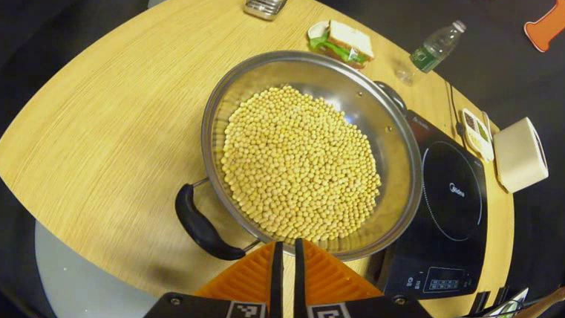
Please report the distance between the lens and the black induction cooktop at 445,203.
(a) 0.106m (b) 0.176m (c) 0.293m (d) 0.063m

c

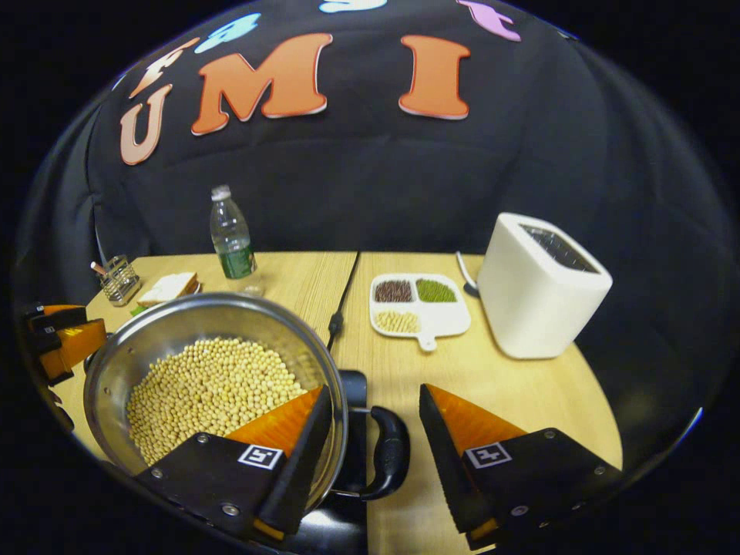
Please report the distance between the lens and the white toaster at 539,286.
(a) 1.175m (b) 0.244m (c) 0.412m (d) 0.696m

b

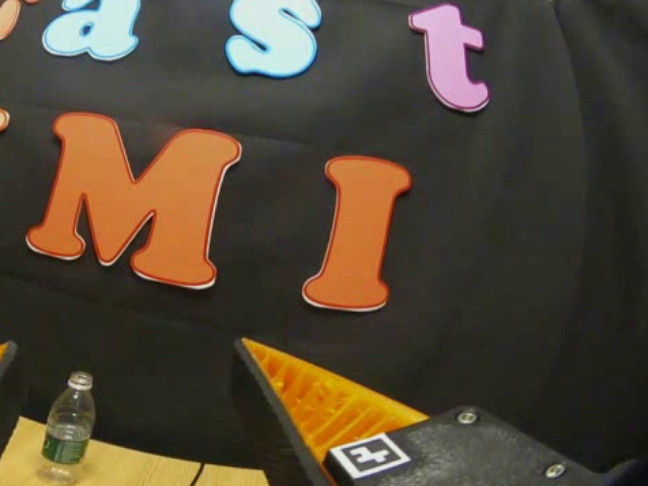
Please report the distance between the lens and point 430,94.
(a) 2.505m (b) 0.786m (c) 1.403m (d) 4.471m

b

